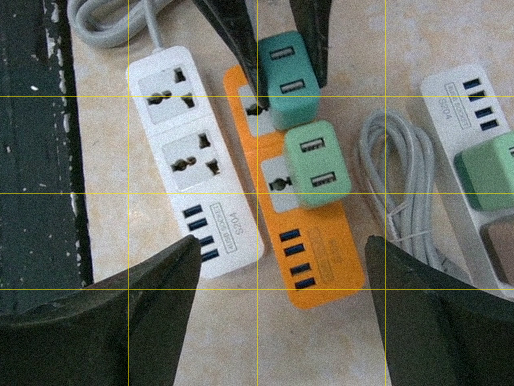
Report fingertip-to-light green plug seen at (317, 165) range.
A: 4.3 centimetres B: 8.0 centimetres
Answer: A: 4.3 centimetres
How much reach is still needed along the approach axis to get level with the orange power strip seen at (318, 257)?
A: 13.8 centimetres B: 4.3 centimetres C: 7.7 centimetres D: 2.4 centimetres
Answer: D: 2.4 centimetres
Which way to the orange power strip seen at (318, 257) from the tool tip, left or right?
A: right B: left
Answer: A: right
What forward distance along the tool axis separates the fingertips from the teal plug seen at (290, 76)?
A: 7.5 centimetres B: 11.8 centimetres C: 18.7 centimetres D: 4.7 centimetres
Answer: A: 7.5 centimetres
